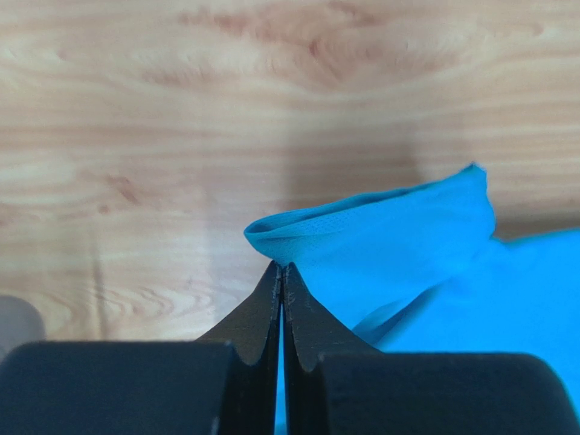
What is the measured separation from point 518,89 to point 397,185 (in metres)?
0.101

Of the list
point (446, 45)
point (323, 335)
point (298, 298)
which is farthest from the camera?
point (446, 45)

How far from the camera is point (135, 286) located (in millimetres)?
274

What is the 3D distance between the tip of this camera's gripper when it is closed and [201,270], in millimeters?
138

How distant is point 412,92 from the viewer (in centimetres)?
26.1

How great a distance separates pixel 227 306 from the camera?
275mm

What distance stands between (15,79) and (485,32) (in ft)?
1.029

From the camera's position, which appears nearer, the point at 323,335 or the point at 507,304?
the point at 323,335

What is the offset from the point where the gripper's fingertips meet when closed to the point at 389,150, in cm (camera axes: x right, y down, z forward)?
(6.9, -6.6, 11.5)

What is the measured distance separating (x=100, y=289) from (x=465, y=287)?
25.2 centimetres

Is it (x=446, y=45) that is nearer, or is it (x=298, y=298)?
(x=298, y=298)

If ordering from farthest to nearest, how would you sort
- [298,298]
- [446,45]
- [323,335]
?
[446,45] → [298,298] → [323,335]

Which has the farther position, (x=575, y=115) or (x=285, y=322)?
(x=575, y=115)

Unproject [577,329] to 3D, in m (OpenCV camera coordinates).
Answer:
(0.197, 0.077, 0.268)

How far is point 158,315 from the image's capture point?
0.905 ft

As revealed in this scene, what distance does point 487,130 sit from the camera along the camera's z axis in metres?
0.263

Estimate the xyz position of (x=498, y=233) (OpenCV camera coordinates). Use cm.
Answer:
(14.3, 1.1, 27.0)

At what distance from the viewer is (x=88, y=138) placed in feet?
0.864

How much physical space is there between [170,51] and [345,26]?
0.380ft

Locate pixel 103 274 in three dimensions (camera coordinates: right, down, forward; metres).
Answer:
(-0.131, 0.040, 0.273)

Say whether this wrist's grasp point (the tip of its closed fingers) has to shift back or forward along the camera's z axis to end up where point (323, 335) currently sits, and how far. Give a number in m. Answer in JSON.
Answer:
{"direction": "back", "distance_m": 0.068}

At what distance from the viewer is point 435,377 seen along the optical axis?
31mm

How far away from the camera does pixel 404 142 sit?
0.866 ft

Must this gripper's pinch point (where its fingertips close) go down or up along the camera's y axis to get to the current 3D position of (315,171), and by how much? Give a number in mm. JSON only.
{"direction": "up", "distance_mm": 52}

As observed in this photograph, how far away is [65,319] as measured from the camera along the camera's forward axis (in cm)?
27.6

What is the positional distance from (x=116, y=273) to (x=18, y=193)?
0.286 ft

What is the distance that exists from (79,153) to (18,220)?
0.065 metres
